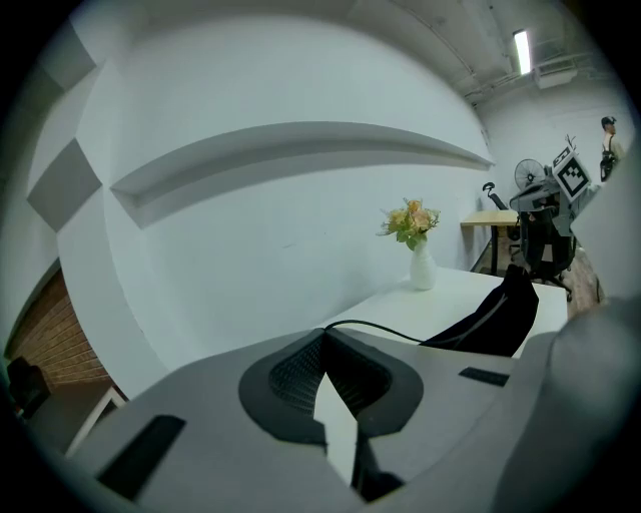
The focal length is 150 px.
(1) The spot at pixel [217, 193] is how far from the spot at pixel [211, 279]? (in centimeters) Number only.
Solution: 33.6
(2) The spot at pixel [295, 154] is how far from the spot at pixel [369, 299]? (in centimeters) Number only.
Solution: 69.2
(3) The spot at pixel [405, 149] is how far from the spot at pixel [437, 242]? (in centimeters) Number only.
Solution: 75.0
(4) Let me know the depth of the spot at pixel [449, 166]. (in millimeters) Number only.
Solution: 1117
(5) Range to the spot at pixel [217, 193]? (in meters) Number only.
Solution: 0.502
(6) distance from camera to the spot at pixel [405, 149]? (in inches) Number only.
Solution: 33.7
